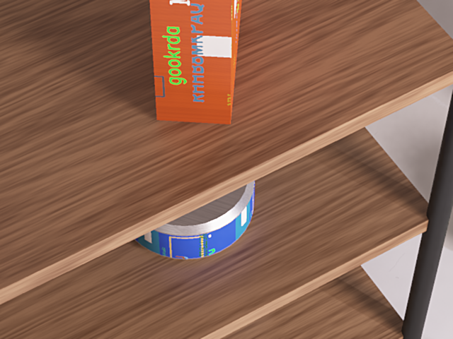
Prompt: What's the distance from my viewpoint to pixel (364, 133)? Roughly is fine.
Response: Approximately 36 in.

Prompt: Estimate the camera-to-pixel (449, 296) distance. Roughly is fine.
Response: Approximately 40 in.

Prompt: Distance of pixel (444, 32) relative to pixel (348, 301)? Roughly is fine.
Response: Approximately 12 in.

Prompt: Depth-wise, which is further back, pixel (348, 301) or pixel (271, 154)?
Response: Pixel (348, 301).

